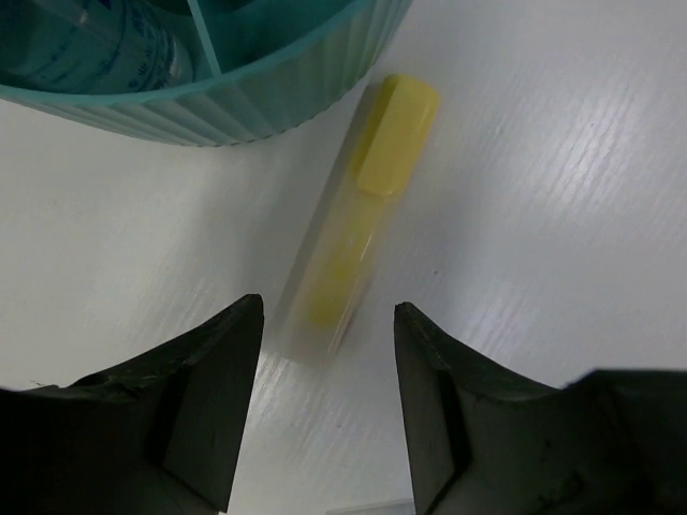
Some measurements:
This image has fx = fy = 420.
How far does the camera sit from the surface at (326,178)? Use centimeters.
About 16.9 cm.
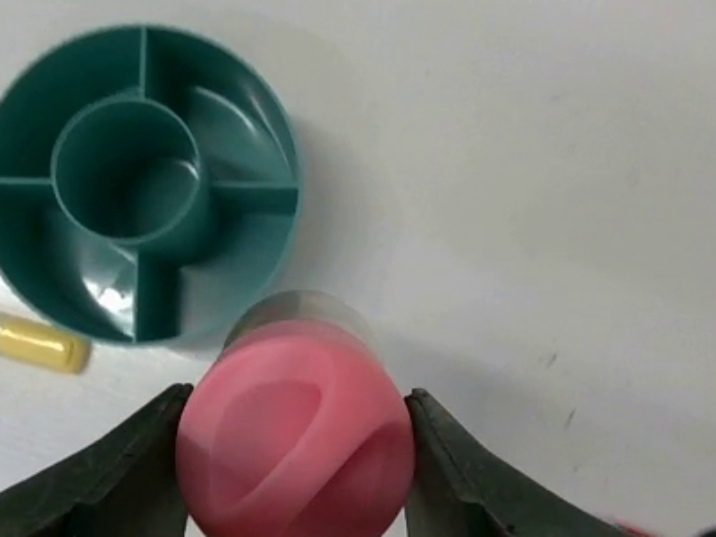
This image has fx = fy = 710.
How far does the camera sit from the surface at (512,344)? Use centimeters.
About 42.2 cm.
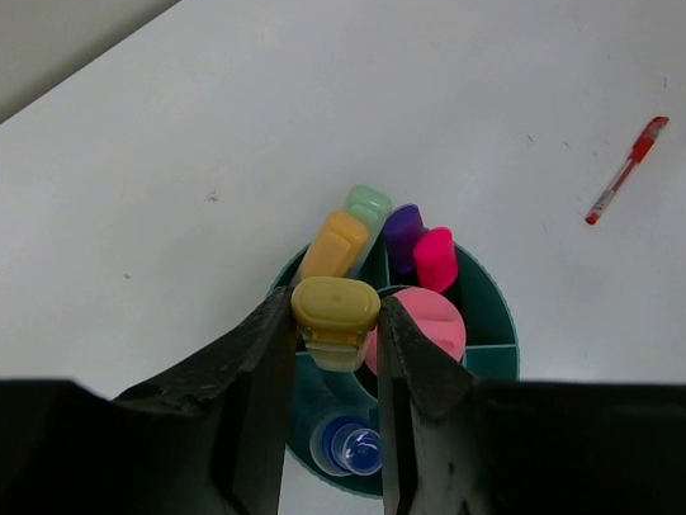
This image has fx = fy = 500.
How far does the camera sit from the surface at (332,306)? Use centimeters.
About 13.0 cm.
